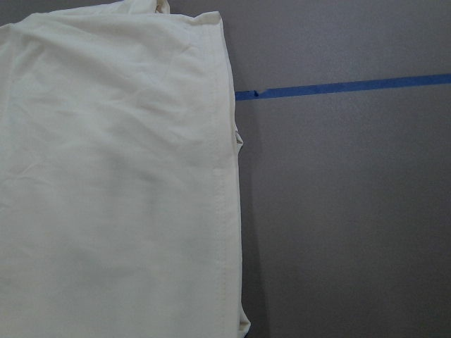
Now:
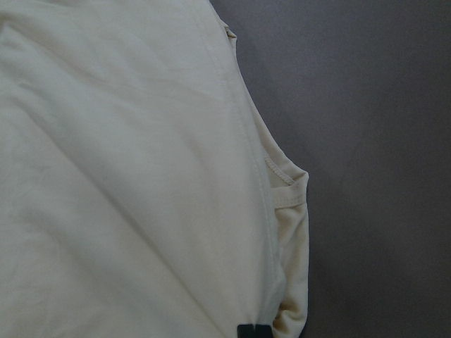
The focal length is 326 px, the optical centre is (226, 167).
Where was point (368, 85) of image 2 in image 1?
[370, 271]
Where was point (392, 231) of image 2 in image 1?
out of view
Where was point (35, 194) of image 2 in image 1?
[2, 269]
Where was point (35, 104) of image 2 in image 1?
[33, 170]
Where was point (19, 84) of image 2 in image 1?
[26, 141]
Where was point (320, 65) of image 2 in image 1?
[327, 228]
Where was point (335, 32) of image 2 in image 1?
[354, 195]
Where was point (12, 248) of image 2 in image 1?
out of view
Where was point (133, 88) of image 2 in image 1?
[130, 188]
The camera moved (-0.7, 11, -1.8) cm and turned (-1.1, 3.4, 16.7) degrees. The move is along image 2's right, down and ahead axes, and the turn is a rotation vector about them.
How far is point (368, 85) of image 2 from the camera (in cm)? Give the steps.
In image 1: (370, 271)
Lens distortion: small
Corrected for the turn = (370, 271) rotated by (1.1, -3.4, -16.7) degrees = (369, 220)
Disparity in y = 220 − 85 = 135 px
Pixels from centre = 220 − 167 = 53 px
Depth = (focal length × move down − pixels from centre × move ahead) ÷ disparity = (326 × 11 − 53 × (-1.8)) ÷ 135 = (3586 − (-95.4)) ÷ 135 = 3681.4 ÷ 135 = 27.3 cm
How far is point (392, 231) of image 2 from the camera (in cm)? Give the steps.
In image 1: out of view, so can't triangulate
Depth by eye ≈ 23.8 cm
